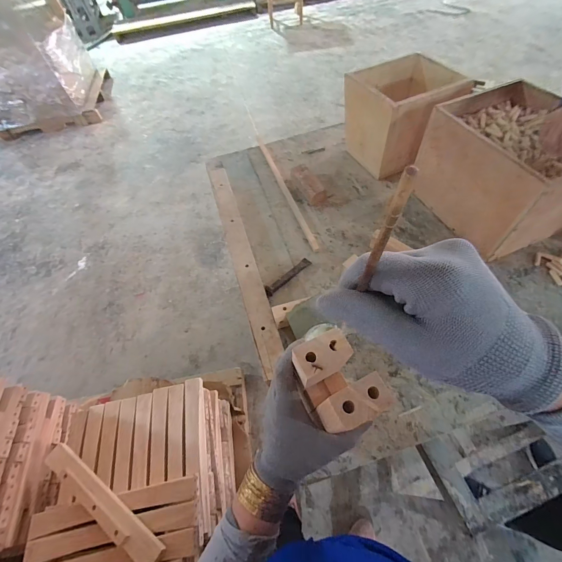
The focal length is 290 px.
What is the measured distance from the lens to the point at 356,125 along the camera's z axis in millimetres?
913

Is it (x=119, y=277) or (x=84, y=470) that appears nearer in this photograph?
(x=84, y=470)

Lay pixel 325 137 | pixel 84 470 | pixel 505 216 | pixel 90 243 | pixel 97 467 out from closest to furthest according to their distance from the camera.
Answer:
pixel 505 216
pixel 84 470
pixel 97 467
pixel 325 137
pixel 90 243

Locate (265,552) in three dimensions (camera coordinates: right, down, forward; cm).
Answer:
(-1.6, 27.4, 29.7)

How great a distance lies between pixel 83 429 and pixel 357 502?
1003 mm

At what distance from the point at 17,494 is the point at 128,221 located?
175.0 cm

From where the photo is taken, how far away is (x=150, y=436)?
84.7cm

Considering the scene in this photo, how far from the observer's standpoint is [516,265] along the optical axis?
731 millimetres

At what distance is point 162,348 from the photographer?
5.125 ft

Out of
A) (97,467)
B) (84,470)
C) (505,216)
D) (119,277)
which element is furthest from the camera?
(119,277)

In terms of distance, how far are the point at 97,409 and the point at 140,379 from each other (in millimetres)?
443

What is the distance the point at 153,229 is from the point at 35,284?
2.617 feet

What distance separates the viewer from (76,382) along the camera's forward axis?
1.477 meters

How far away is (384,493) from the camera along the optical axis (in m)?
1.142

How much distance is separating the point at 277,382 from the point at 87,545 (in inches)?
30.99

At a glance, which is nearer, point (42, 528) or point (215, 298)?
point (42, 528)

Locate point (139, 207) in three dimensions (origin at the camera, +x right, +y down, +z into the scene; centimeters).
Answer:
(-109.1, -56.8, 227.8)

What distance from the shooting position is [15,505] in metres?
0.798

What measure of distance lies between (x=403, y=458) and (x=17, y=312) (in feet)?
7.242

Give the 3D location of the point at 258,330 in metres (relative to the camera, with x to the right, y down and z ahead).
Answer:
(-0.049, 0.108, 0.640)

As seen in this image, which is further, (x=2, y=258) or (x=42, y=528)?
(x=2, y=258)

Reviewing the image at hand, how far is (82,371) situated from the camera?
4.980 ft

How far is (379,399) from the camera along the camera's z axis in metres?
0.235
